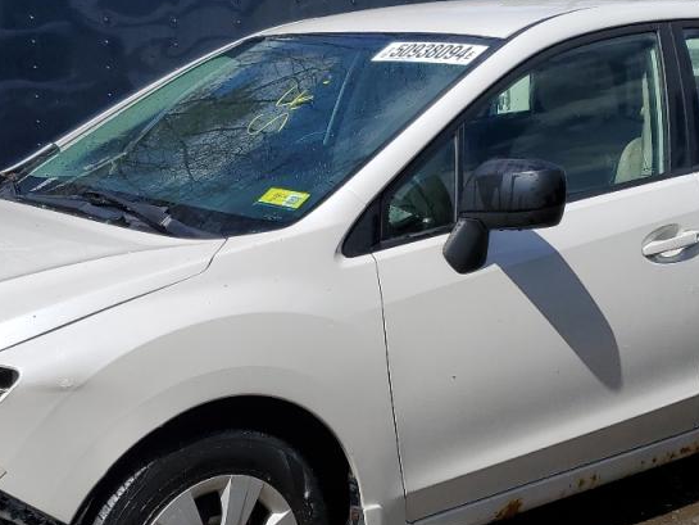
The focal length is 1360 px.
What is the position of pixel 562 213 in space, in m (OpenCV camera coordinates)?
(0.60, -0.14, 3.90)

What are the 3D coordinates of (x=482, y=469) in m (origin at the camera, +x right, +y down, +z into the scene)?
(0.39, 0.61, 3.98)

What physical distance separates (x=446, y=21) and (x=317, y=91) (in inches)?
20.0

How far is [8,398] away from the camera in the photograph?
3071 millimetres

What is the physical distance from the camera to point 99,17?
26.2ft

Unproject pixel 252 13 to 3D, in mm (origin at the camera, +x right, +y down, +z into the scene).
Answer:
(-628, -1595, 8853)

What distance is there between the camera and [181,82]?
15.9 ft

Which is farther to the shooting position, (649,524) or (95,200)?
(649,524)

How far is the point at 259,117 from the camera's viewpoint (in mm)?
4307

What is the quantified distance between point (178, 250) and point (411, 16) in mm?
1556

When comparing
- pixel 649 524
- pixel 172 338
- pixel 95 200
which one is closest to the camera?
pixel 172 338

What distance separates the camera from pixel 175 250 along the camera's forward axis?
11.6ft

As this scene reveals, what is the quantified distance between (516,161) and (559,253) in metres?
0.38

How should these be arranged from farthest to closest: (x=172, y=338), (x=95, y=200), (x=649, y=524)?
(x=649, y=524)
(x=95, y=200)
(x=172, y=338)

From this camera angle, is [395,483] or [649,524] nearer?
[395,483]

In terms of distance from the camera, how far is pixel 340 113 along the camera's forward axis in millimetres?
4147

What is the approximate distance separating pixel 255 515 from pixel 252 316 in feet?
1.73

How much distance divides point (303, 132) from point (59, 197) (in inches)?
31.7

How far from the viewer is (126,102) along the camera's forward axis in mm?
4929

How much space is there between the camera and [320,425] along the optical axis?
3631 mm

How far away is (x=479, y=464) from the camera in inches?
156

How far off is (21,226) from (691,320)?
215 cm
